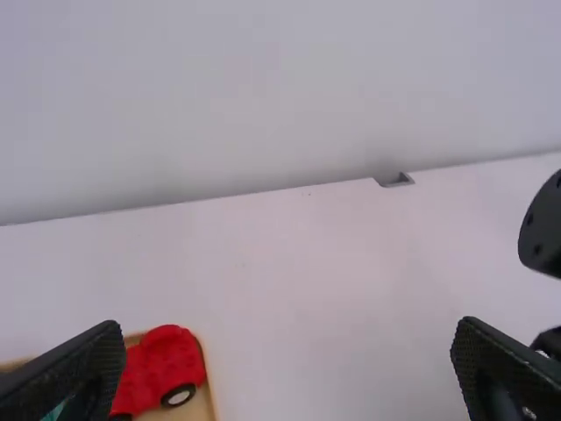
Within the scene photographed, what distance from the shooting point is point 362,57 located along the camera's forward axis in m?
0.450

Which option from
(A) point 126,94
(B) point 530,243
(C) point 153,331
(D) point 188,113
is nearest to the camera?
(B) point 530,243

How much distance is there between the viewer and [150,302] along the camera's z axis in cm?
34.9

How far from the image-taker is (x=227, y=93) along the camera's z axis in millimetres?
422

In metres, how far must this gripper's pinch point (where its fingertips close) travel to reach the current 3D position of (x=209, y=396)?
0.230

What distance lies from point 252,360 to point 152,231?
0.212 meters

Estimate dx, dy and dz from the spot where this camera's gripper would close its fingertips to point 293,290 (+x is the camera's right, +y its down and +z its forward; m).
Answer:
(0.005, 0.050, 0.283)

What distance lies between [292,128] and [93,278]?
12.21 inches

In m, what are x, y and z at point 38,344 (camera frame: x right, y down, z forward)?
(-0.225, 0.117, 0.304)

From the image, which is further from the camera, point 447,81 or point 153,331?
point 447,81

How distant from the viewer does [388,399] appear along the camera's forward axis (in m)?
0.298

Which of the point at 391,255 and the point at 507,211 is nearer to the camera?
the point at 391,255

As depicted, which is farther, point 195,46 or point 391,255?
point 391,255

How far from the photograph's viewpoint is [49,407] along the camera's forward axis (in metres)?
0.066

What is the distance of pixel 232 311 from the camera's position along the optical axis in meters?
0.350

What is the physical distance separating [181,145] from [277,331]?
0.264 metres

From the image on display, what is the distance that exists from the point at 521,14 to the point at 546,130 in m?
0.289

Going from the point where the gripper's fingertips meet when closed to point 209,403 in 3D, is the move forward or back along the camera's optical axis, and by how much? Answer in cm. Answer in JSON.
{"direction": "forward", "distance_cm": 18.4}

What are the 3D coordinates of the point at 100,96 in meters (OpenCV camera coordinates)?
(-0.208, -0.130, 0.376)

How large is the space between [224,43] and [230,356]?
33.2 cm

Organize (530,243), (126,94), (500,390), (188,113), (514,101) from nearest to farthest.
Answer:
1. (500,390)
2. (530,243)
3. (126,94)
4. (188,113)
5. (514,101)

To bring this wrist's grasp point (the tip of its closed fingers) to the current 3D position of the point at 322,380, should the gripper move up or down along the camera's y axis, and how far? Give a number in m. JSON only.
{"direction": "down", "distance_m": 0.114}

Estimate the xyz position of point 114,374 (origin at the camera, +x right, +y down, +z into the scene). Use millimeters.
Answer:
(-46, 42, 89)

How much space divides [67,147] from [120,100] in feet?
0.282

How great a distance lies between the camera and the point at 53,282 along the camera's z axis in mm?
354

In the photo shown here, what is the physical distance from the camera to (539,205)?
0.625 ft

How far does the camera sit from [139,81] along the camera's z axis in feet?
1.247
